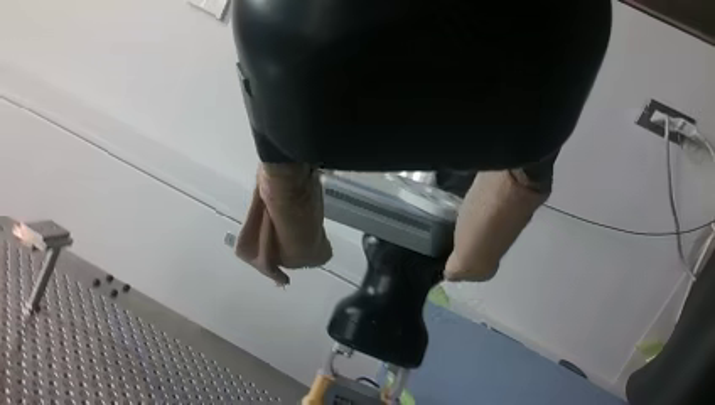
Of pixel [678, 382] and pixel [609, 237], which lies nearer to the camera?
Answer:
pixel [678, 382]
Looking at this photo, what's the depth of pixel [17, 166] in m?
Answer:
1.25
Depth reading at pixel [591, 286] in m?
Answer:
1.32
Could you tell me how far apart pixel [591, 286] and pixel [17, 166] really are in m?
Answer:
1.46
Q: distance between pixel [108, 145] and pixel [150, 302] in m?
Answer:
0.64
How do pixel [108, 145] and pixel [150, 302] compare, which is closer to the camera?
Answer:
pixel [150, 302]
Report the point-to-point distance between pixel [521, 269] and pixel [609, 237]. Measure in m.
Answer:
0.23
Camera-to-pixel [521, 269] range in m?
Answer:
1.33
